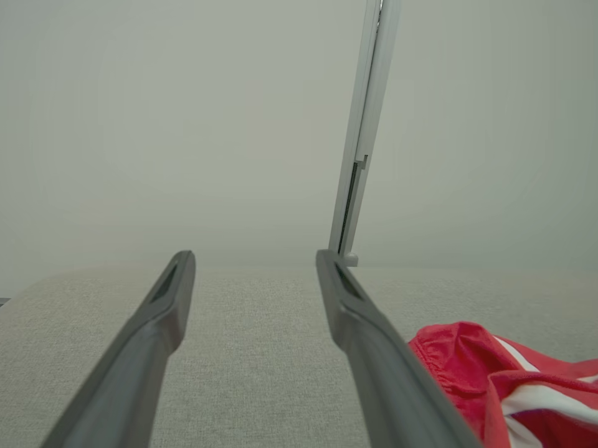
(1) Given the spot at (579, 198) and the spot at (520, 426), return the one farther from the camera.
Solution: spot at (579, 198)
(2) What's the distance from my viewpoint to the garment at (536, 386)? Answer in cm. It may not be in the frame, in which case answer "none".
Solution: 21.0
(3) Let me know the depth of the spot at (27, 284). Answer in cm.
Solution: 74.0
